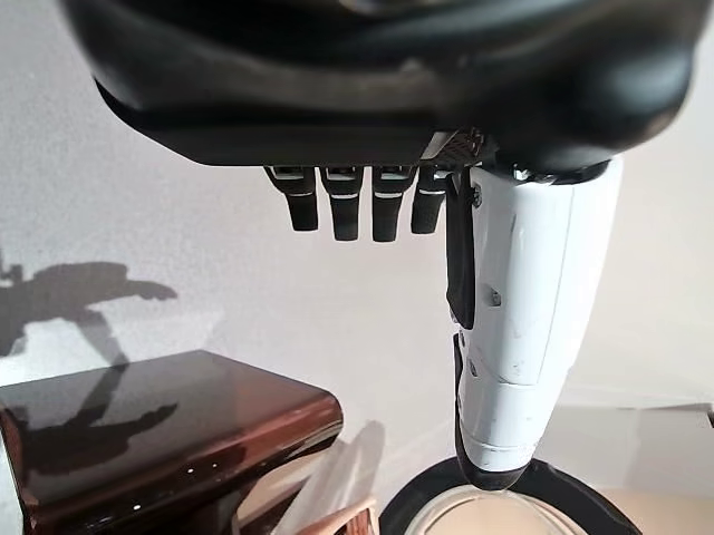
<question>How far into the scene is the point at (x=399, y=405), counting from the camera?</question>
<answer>Its depth is about 1.003 m.</answer>
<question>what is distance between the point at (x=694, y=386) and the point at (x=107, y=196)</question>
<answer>Close to 1.881 m.</answer>
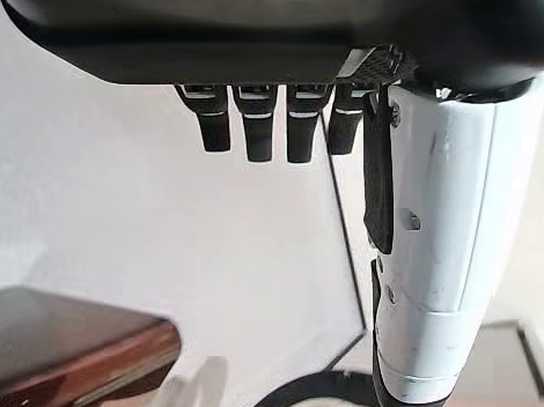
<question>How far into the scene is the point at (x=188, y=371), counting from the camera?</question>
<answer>Its depth is about 0.875 m.</answer>
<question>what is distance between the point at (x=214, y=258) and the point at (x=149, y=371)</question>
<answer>Close to 0.627 m.</answer>
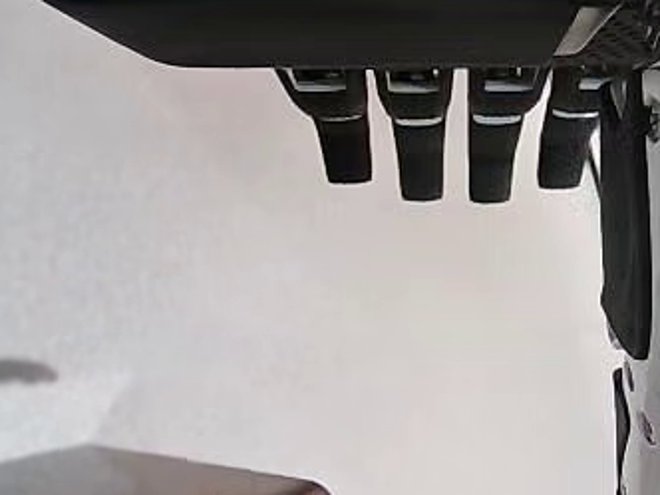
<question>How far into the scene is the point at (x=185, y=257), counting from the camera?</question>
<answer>Its depth is about 0.788 m.</answer>
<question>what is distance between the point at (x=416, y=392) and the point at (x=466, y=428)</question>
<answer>Close to 0.128 m.</answer>
